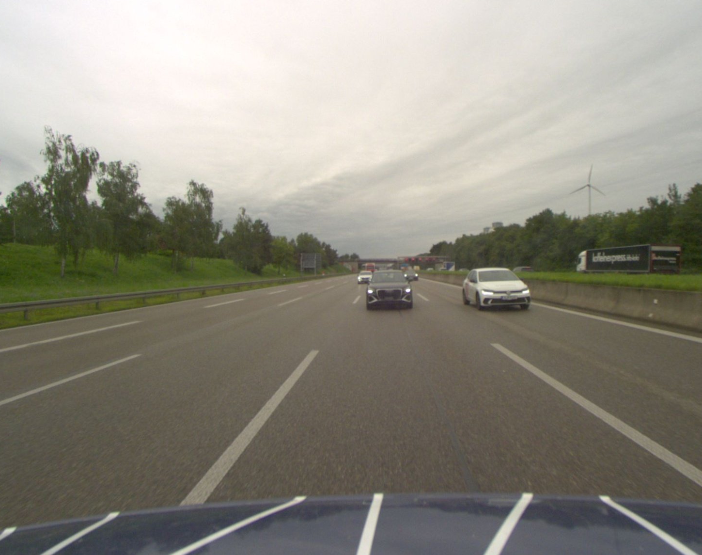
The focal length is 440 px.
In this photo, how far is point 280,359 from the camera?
8.55 m

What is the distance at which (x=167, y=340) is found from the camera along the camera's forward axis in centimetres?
1147

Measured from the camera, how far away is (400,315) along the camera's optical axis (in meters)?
15.3

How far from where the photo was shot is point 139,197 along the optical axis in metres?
42.3

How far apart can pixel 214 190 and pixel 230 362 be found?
59480mm

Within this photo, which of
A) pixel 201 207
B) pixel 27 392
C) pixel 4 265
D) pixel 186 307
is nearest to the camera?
pixel 27 392

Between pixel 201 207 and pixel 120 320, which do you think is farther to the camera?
pixel 201 207

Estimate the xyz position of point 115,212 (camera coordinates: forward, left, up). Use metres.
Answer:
(40.87, 20.91, 5.82)

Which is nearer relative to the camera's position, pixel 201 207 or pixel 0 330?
pixel 0 330

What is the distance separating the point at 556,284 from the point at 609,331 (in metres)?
7.33

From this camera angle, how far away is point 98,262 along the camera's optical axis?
44.7 meters

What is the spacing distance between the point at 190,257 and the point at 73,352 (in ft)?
165

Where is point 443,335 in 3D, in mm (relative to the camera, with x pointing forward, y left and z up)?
(10565, -2266, -1401)

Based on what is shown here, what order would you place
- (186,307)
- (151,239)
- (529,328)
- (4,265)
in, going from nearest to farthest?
(529,328)
(186,307)
(4,265)
(151,239)

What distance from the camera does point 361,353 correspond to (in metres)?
8.85

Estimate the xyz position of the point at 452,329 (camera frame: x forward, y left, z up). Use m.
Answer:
(11.42, -2.71, -1.37)

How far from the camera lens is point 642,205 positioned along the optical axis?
2618 inches

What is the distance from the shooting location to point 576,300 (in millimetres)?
14638

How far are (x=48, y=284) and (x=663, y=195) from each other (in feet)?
234

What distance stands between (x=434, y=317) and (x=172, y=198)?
4886 cm

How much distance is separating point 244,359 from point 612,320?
9.69 m

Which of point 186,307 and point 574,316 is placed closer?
point 574,316

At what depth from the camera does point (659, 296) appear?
10.1 metres
